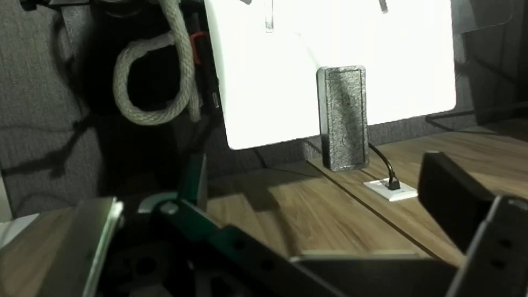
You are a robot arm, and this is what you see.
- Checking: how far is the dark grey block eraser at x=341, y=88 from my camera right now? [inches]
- The estimated depth of the dark grey block eraser at x=341, y=88 from the camera is 18.8 inches.
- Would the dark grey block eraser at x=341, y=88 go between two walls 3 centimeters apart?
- nope
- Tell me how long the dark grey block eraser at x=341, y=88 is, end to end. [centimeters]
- The longest side of the dark grey block eraser at x=341, y=88 is approximately 12.6 centimeters.
